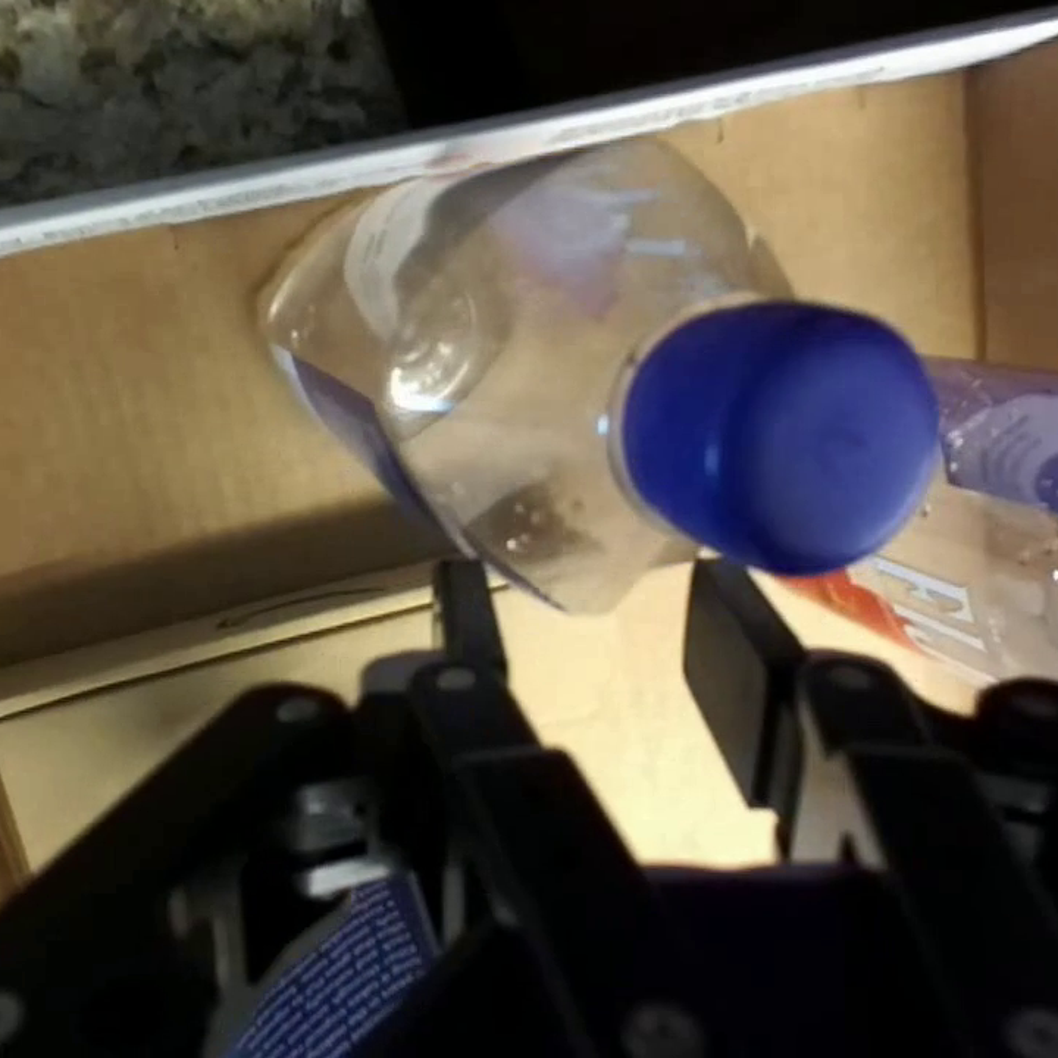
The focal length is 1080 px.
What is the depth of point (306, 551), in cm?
29.0
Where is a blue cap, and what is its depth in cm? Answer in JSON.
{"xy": [781, 413], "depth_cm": 11.1}
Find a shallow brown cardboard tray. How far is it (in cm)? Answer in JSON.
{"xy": [75, 482], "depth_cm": 27.0}
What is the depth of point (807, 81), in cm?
26.4
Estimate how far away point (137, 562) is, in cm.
27.9
